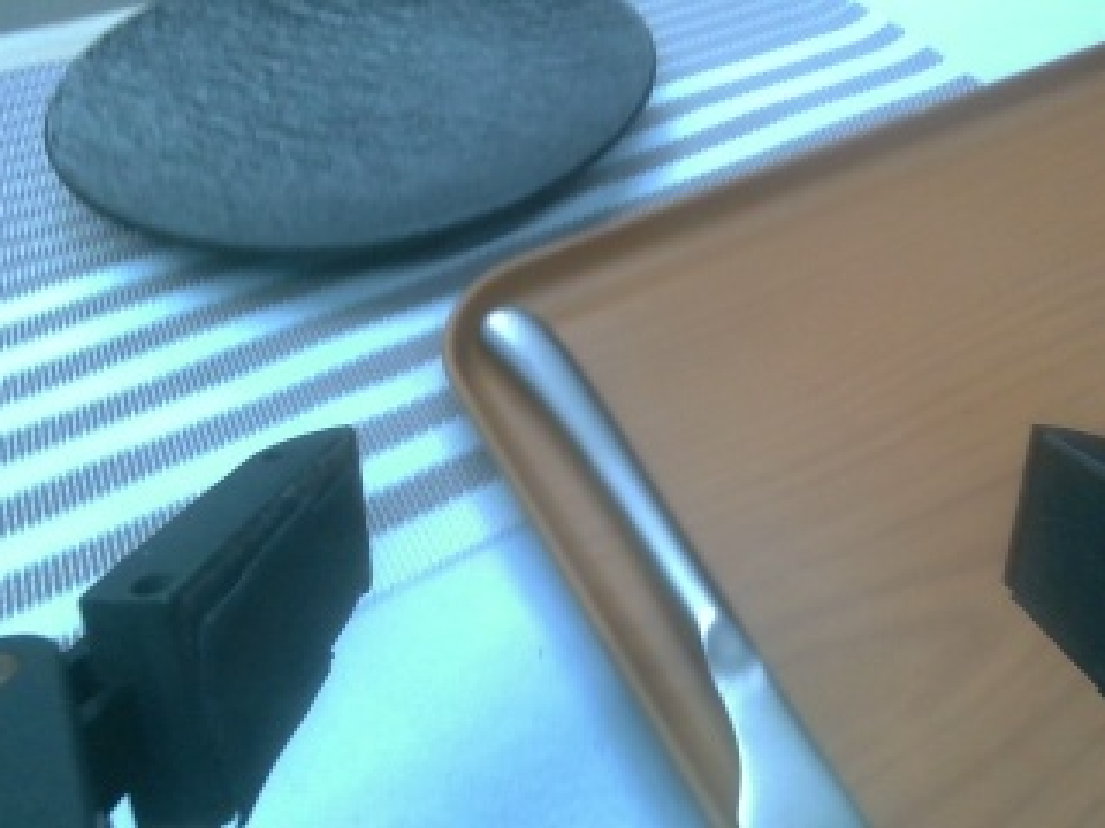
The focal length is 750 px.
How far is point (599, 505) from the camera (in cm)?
17.9
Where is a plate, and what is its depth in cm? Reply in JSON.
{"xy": [347, 105], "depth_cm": 27.3}
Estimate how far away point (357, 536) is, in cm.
9.0
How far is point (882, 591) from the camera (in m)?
0.166
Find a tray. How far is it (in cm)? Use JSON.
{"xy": [913, 312], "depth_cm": 21.7}
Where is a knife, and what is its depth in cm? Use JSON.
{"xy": [606, 467], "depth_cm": 18.1}
